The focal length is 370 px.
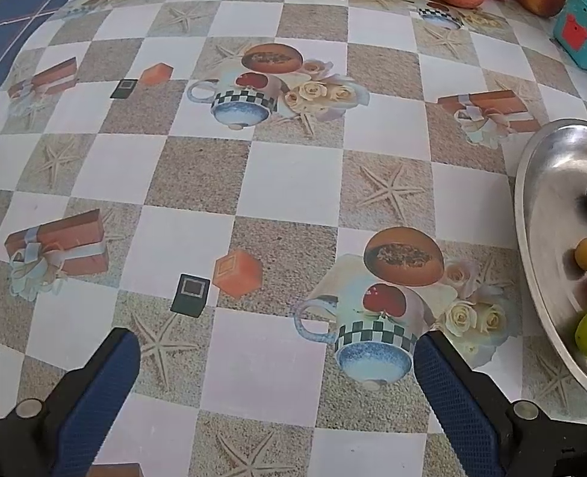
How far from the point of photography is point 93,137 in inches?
10.50

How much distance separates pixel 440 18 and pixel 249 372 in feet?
1.252

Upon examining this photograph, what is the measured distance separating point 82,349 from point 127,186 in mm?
120

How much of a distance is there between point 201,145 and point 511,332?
0.254 m

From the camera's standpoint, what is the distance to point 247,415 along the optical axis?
0.627 ft

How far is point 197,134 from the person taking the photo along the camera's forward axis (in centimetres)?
26.5

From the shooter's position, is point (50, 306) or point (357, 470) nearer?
point (357, 470)

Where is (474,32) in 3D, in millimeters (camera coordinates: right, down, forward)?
(199, -219, 319)

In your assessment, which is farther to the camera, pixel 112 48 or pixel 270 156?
pixel 112 48

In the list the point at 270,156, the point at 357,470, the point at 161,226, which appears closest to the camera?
the point at 357,470

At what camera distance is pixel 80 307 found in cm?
21.3

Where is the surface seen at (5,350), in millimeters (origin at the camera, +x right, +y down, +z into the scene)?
(-206, 84, 198)

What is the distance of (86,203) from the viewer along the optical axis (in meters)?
0.243

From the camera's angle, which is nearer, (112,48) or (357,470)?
(357,470)

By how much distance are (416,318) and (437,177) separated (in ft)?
0.341

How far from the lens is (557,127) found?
9.16 inches

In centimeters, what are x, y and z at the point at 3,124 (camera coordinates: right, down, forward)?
(-29.6, -11.5, 27.9)

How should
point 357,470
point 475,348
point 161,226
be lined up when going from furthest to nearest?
point 161,226, point 475,348, point 357,470

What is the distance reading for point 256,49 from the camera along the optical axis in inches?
11.89

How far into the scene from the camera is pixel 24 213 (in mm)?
240

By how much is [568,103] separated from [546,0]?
0.180m

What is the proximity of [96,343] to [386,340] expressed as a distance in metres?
0.179

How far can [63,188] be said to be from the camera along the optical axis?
0.815 feet
